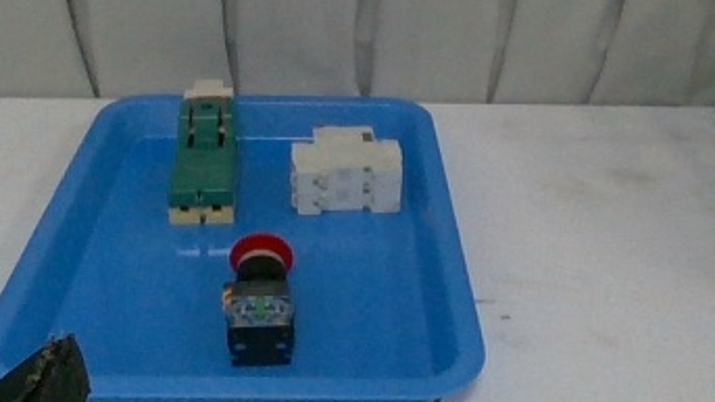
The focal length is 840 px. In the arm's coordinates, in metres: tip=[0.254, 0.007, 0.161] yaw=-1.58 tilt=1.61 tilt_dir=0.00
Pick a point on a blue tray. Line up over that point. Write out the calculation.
Blue tray: pixel (105, 288)
Spot straight below the gripper: below the image
Error right in the image: about -0.146 m
Error up in the image: about 0.346 m
Image right, in the arm's axes = (cos(yaw), sin(yaw)) = (cos(-1.58), sin(-1.58)) = (-0.009, -1.000)
Image up, in the arm's axes = (-sin(yaw), cos(yaw)) = (1.000, -0.009)
Move = error right * image right + error up * image up = -0.146 * (-0.009, -1.000) + 0.346 * (1.000, -0.009) = (0.347, 0.143) m
New position = tip + move = (0.254, 0.007) + (0.347, 0.143) = (0.601, 0.150) m
Distance to move = sqrt(0.347^2 + 0.143^2) = 0.375 m
Lined up already (within 0.02 m)? 0.375 >= 0.02, so no
